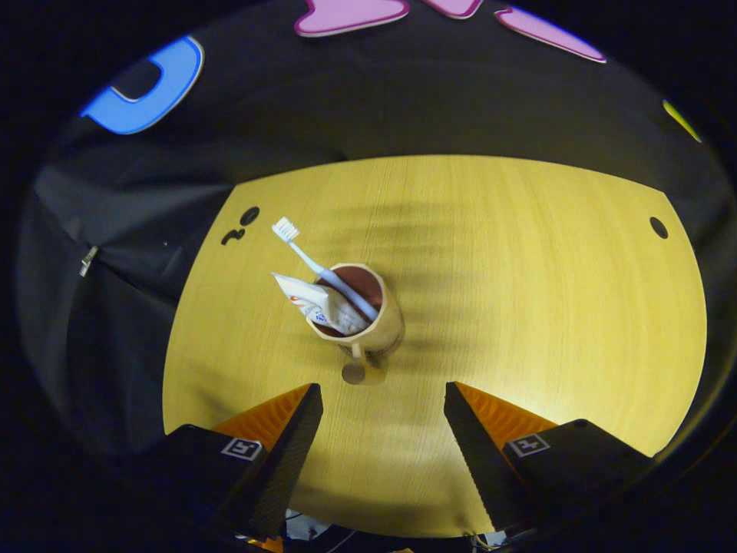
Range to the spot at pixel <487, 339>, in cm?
Approximately 28.4cm.

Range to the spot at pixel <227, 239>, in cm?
Approximately 53.0cm.

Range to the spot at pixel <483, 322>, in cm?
Approximately 29.5cm.

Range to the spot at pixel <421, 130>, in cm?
Approximately 34.9cm.

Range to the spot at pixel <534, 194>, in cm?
Approximately 35.5cm.

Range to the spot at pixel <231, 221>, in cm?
Approximately 55.9cm.

